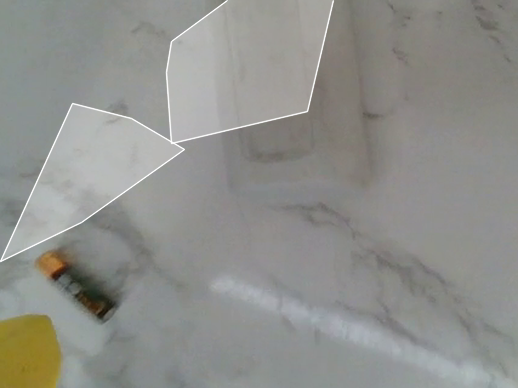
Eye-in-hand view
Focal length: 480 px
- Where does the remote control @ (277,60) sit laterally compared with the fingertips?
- 0.005 m left.
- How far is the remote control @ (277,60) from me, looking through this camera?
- 0.152 m.
